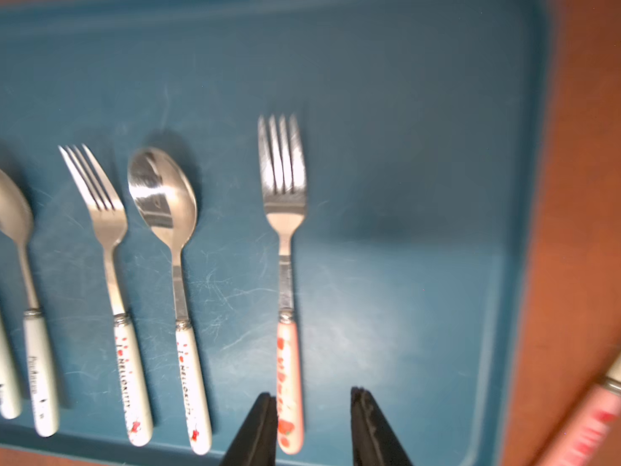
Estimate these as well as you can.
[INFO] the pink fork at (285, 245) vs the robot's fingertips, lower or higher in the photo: higher
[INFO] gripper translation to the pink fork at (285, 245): left 2.0cm; up 1.8cm; forward 8.2cm
